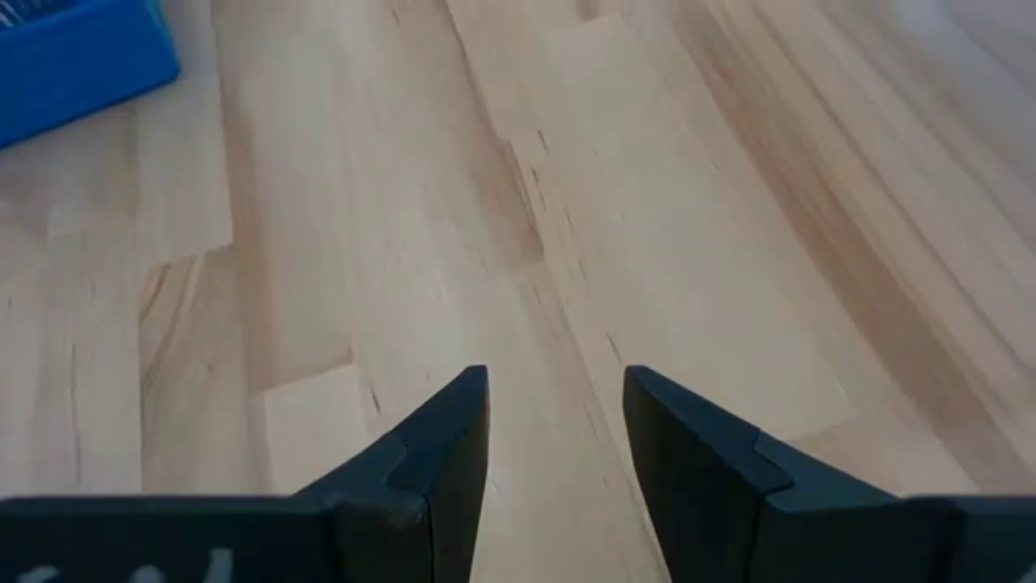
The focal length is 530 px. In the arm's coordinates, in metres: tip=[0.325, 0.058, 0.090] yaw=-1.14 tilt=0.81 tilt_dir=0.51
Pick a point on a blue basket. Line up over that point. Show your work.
Blue basket: at (88, 54)
Where the gripper would land: (567, 462)
Error right in the image ~ -0.231 m
Error up in the image ~ 0.193 m
Image right, in the arm's axes = (cos(yaw), sin(yaw)) = (cos(-1.14), sin(-1.14)) = (0.418, -0.909)
Image up, in the arm's axes = (-sin(yaw), cos(yaw)) = (0.909, 0.418)
Move = error right * image right + error up * image up = -0.231 * (0.418, -0.909) + 0.193 * (0.909, 0.418) = (0.079, 0.291) m
New position = tip + move = (0.325, 0.058) + (0.079, 0.291) = (0.404, 0.349) m
Distance to move = sqrt(0.079**2 + 0.291**2) = 0.302 m
Lined up already (within 0.02 m)? 0.302 >= 0.02, so no
